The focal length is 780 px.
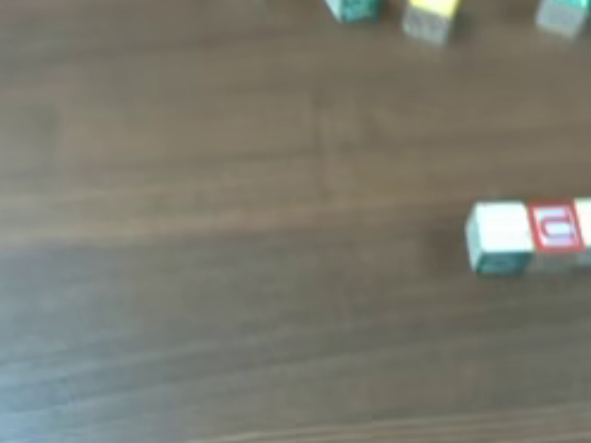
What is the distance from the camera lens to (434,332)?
0.433m

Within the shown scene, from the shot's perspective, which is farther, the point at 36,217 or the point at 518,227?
the point at 36,217

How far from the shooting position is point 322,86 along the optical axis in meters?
0.515

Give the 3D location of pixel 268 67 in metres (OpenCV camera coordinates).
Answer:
(-0.017, -0.103, 0.522)

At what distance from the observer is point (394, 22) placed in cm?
54.2

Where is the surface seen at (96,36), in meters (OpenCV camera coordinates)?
(-0.131, -0.123, 0.532)

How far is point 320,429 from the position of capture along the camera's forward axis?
407 mm

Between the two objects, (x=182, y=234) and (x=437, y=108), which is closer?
(x=182, y=234)

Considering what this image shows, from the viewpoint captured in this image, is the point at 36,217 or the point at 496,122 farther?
the point at 496,122

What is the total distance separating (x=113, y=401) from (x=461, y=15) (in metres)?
0.349

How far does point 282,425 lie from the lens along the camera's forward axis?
0.409m

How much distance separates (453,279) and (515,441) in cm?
9.8

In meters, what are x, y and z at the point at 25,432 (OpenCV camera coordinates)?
(-0.136, 0.108, 0.408)

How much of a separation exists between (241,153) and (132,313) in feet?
0.394

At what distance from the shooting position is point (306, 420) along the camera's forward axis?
409mm

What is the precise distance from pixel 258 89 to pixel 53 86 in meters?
0.130

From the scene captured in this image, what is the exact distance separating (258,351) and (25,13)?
290mm

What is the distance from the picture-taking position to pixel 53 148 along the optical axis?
0.489 meters

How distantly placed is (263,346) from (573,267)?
19.0 cm

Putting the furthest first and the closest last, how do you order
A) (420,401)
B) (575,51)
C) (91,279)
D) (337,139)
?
(575,51), (337,139), (91,279), (420,401)

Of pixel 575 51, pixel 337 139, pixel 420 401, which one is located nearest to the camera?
pixel 420 401

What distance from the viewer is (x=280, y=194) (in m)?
0.475

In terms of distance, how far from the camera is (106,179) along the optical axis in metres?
0.478
